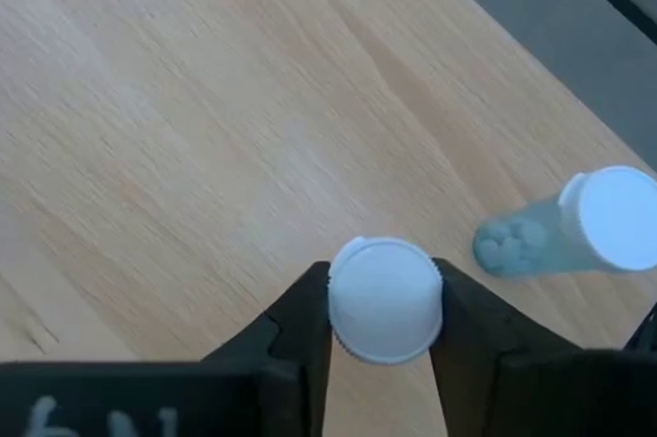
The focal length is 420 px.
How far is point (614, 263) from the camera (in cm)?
10.4
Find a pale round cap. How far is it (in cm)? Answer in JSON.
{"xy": [384, 274], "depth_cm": 9.6}
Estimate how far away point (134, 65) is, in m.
0.169
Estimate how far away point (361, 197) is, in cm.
16.8
